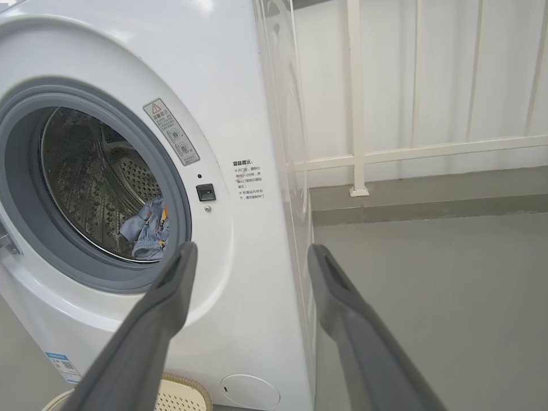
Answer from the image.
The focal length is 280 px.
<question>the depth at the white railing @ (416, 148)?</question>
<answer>108.6 centimetres</answer>
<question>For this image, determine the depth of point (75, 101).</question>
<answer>30.0 centimetres</answer>
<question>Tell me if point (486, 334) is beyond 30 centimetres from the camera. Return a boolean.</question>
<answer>true</answer>
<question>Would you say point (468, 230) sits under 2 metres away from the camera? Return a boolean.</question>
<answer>true</answer>
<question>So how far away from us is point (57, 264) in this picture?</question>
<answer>43.1 centimetres</answer>
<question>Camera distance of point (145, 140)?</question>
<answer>31.6 centimetres</answer>
